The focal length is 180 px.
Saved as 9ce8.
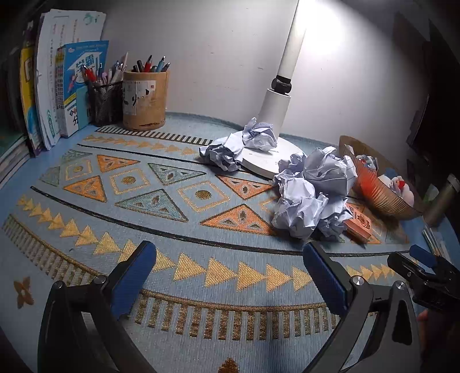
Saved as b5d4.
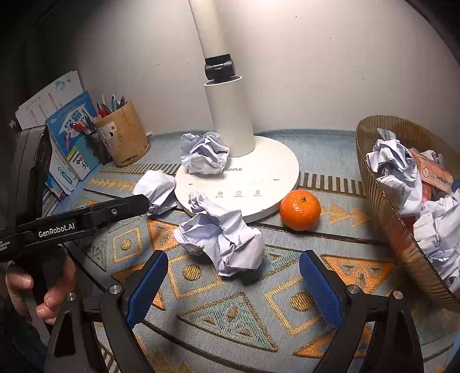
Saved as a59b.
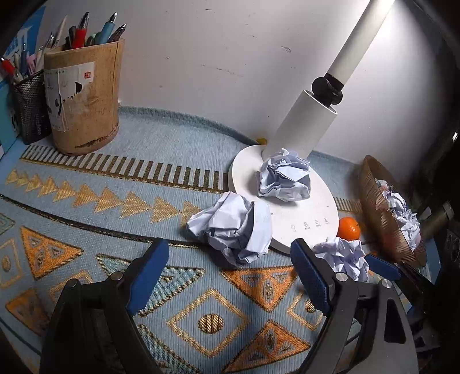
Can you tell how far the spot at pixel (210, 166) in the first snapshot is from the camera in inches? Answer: 10.1 in
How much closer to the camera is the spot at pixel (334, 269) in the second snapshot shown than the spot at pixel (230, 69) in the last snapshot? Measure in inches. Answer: 2.1 in
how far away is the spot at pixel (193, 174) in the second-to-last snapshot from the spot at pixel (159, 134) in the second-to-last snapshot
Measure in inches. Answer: 8.3 in
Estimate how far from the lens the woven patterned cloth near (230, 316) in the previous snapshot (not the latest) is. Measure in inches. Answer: 4.7 in
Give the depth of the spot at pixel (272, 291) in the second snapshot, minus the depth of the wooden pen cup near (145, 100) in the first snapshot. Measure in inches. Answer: -5.5 in
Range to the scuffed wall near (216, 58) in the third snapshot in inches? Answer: 6.5 in
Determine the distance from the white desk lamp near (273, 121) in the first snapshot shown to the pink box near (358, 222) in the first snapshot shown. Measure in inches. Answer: 8.6 in
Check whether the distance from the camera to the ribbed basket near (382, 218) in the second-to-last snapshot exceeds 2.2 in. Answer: Yes
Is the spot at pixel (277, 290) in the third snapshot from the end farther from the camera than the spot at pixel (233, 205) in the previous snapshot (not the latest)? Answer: No
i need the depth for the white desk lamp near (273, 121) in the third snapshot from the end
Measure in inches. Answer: 11.5 in
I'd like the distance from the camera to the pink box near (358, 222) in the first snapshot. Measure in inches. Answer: 7.7 in
